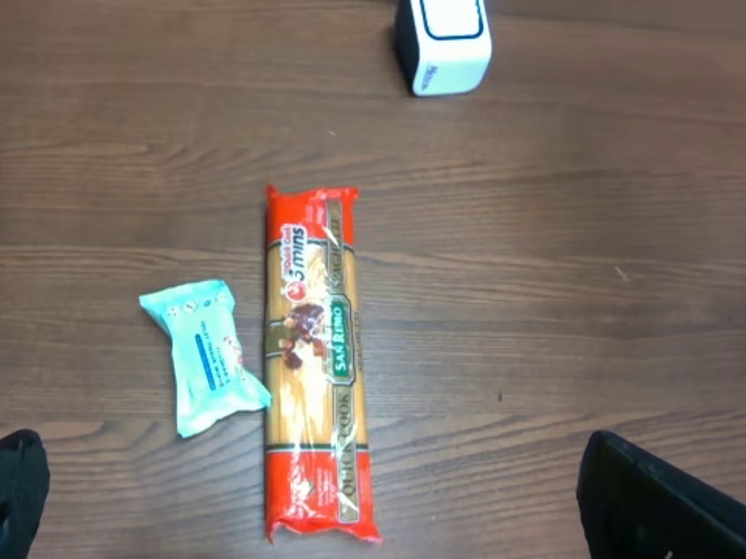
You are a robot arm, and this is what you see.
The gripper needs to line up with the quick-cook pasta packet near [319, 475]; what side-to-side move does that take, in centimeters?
Approximately 1.2 centimeters right.

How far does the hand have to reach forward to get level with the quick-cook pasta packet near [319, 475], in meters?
Around 0.210 meters to go.

